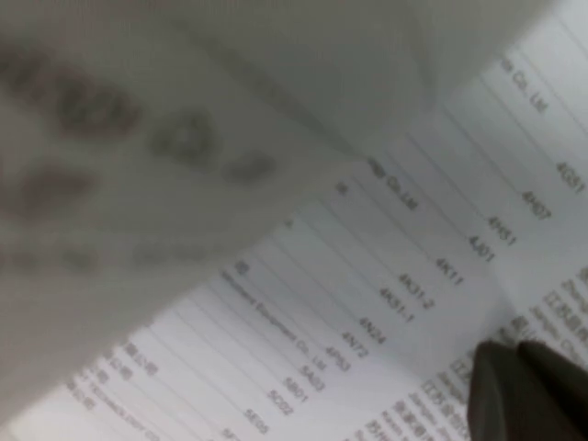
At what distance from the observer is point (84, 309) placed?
13.8cm

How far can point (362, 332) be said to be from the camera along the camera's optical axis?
0.129 metres

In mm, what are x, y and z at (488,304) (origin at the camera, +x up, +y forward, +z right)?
(-16, 124, 43)

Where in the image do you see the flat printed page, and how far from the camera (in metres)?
(367, 302), 0.127 metres

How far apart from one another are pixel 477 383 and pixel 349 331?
30 mm

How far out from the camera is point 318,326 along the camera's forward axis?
130mm

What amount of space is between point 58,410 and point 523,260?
120 mm

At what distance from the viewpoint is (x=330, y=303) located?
0.128m

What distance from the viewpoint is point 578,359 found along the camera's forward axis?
0.122 meters

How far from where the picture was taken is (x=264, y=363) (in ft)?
0.439

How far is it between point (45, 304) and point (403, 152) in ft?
0.308

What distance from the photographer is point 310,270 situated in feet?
0.417

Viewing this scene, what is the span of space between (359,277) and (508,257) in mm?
32

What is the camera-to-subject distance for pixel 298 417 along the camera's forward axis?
0.136m

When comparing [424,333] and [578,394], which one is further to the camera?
[424,333]

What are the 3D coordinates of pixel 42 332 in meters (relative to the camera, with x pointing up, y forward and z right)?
(-0.025, 0.141, -0.063)

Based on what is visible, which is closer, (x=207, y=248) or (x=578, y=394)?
(x=578, y=394)
